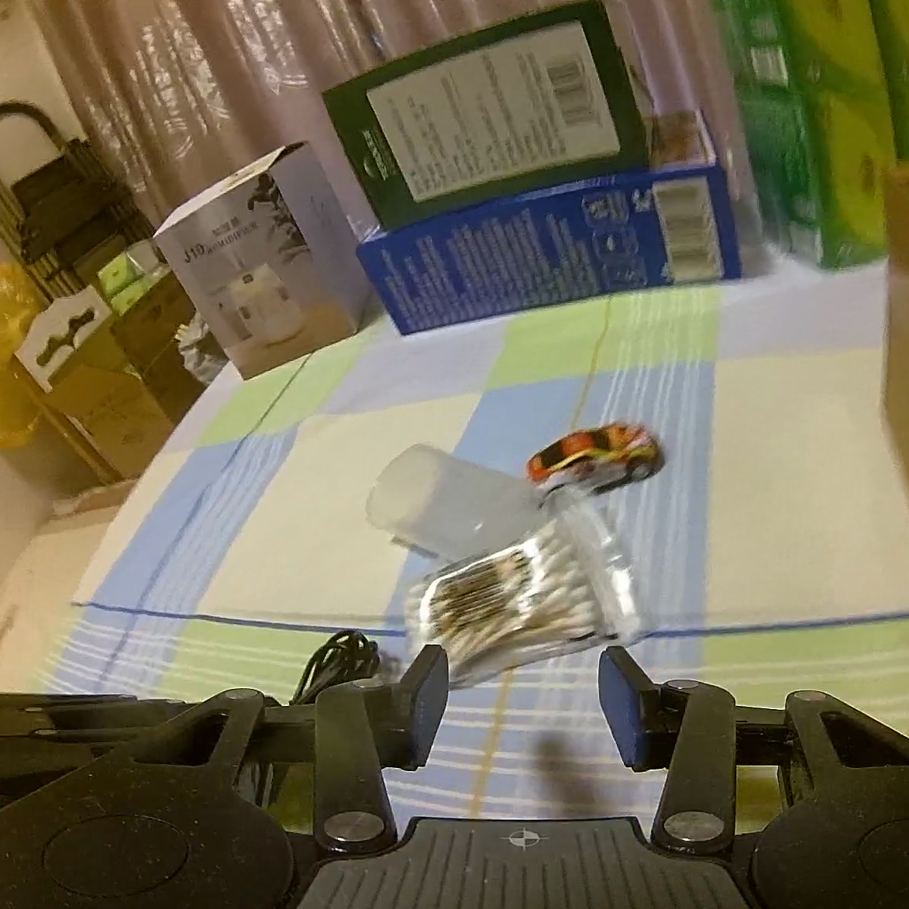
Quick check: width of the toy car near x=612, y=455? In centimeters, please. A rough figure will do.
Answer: Best guess: 3 centimeters.
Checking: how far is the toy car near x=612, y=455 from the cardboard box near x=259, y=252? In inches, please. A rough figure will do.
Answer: Best guess: 15 inches.
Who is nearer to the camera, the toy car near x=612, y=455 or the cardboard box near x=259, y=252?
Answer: The toy car, by the look of it.
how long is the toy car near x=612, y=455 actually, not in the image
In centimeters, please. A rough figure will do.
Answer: Estimated 6 centimeters.
